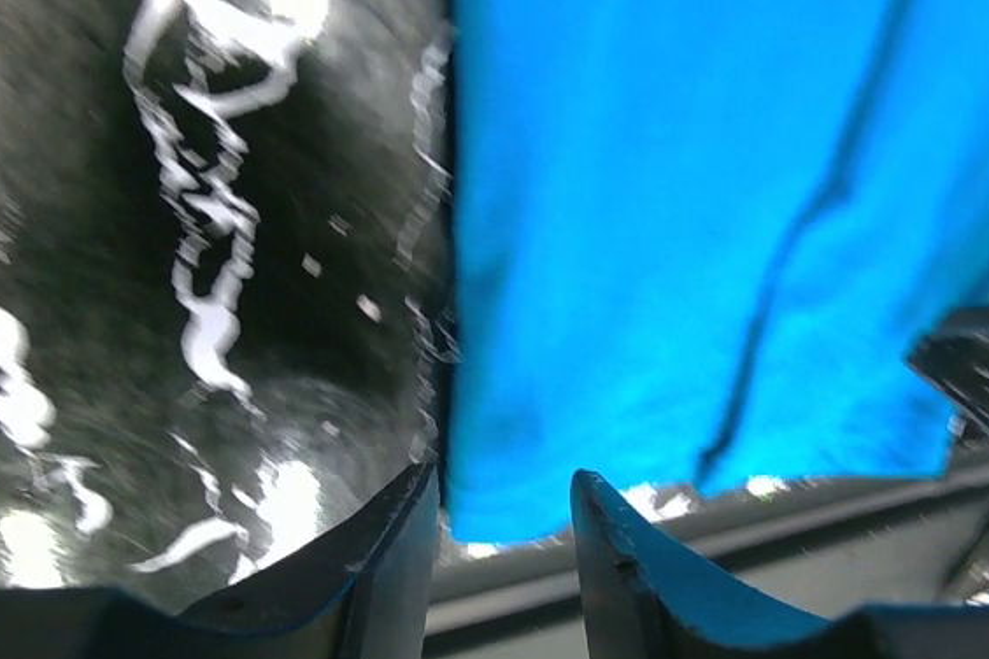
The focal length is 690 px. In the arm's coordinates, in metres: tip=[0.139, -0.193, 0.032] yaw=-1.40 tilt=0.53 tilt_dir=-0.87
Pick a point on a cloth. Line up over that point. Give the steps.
Cloth: pixel (733, 181)
Going straight down, the gripper lands at: (478, 449)
Offset right in the picture: about 0.067 m
Offset up in the picture: about 0.052 m
Picture right, in the arm's axes = (cos(yaw), sin(yaw)) = (cos(-1.40), sin(-1.40)) = (0.170, -0.985)
Picture up, in the arm's axes = (-sin(yaw), cos(yaw)) = (0.985, 0.170)
Move = offset right * picture right + offset up * picture up = 0.067 * (0.170, -0.985) + 0.052 * (0.985, 0.170) = (0.063, -0.057) m
Goal = tip + move = (0.139, -0.193) + (0.063, -0.057) = (0.202, -0.250) m
Length of the move = sqrt(0.063^2 + (-0.057)^2) = 0.085 m
Lined up before the move (within 0.02 m)? 0.085 >= 0.02, so no
